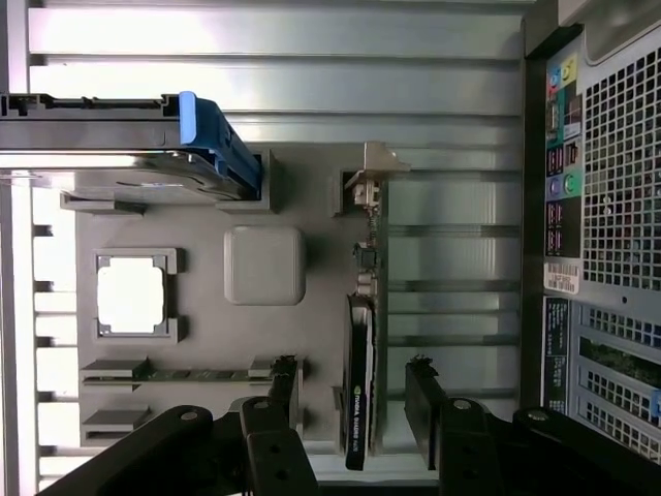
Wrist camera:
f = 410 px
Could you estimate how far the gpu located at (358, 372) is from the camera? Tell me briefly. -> The depth of the gpu located at (358, 372) is 21.2cm.
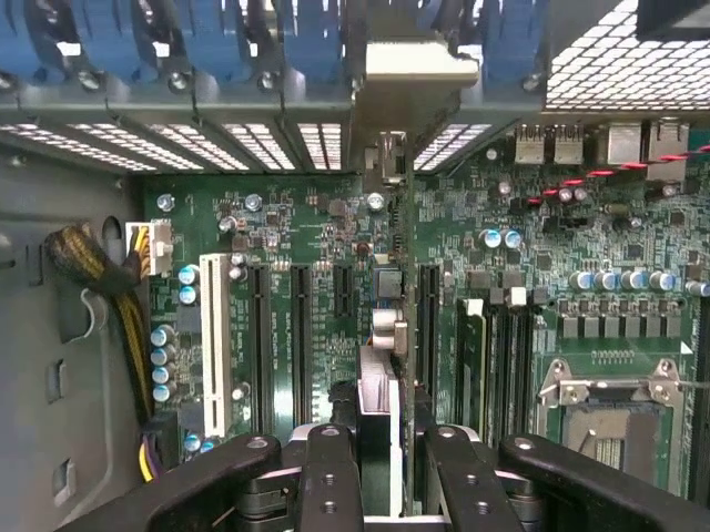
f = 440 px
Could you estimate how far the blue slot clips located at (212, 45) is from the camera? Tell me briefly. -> The depth of the blue slot clips located at (212, 45) is 8.6cm.
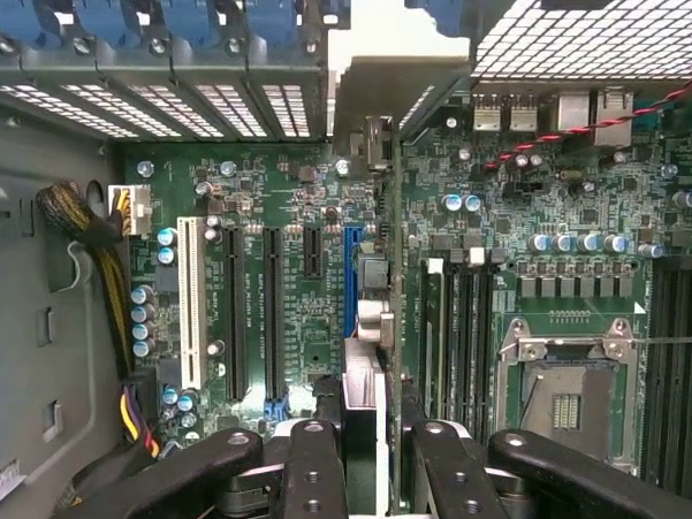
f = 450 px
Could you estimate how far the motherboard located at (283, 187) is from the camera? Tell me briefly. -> The depth of the motherboard located at (283, 187) is 23.1cm.
